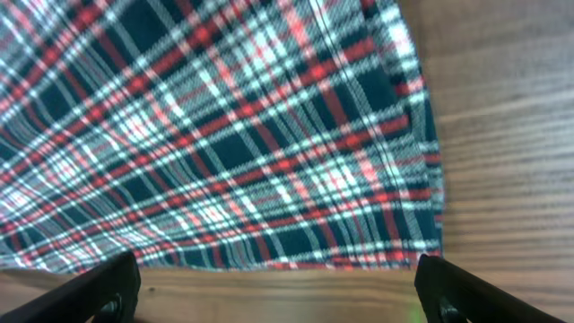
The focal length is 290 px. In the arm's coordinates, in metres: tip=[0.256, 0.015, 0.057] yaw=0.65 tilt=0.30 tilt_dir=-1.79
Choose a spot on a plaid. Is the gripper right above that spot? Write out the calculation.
Plaid: pixel (220, 146)
Going straight down, the gripper lands at: (315, 154)
Gap right in the picture ≈ -0.052 m
Gap up in the picture ≈ -0.004 m
Picture right, in the arm's axes = (cos(yaw), sin(yaw)) = (cos(0.65), sin(0.65)) = (0.796, 0.605)
Picture up, in the arm's axes = (-sin(yaw), cos(yaw)) = (-0.605, 0.796)
Move = gap right × picture right + gap up × picture up = -0.052 × (0.796, 0.605) + (-0.004) × (-0.605, 0.796) = (-0.039, -0.035) m
Target = tip + move = (0.256, 0.015) + (-0.039, -0.035) = (0.217, -0.020) m
Length of the move = √((-0.039)² + (-0.035)²) = 0.052 m
Lined up (within 0.02 m)? 0.052 ≥ 0.02, so no
